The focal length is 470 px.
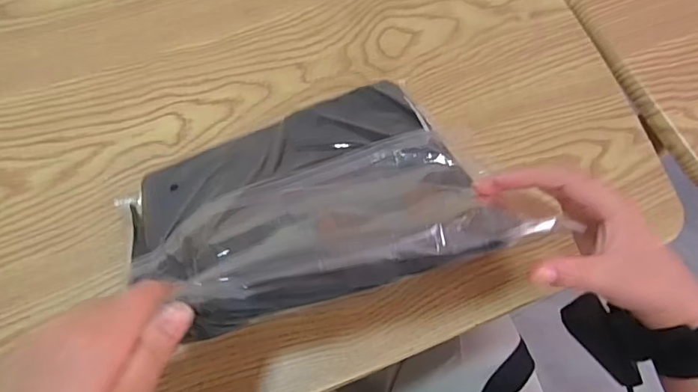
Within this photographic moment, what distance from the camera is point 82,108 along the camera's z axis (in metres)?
0.450

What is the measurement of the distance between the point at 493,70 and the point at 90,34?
407 millimetres

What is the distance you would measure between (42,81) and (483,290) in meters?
0.458

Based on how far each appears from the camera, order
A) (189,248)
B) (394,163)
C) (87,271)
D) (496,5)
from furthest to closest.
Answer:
(496,5), (87,271), (394,163), (189,248)

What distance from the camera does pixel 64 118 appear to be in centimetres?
44.7

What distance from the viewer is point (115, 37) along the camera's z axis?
0.480 meters

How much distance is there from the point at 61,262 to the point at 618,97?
1.742 feet

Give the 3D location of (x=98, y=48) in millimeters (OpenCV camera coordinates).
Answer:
(-251, -148, 476)

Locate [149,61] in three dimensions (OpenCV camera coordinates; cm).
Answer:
(-19.8, -13.3, 47.1)

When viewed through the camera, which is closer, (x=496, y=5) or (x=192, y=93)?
(x=192, y=93)

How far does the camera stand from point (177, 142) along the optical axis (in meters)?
0.439

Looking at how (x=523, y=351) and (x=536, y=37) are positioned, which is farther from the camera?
(x=523, y=351)

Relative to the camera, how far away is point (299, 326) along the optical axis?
1.259ft

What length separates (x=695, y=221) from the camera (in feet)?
3.876

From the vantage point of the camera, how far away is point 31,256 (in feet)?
1.310

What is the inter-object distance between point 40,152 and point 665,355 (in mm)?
527

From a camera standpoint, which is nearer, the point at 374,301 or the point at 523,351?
the point at 374,301

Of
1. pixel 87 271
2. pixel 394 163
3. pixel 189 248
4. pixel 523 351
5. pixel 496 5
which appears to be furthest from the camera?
pixel 523 351

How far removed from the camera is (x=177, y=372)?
0.370 m

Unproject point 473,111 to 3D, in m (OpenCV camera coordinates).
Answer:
(0.120, -0.081, 0.455)

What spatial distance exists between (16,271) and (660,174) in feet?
1.853

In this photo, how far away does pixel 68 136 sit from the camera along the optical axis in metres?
0.438

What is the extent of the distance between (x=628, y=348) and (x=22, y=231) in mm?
491
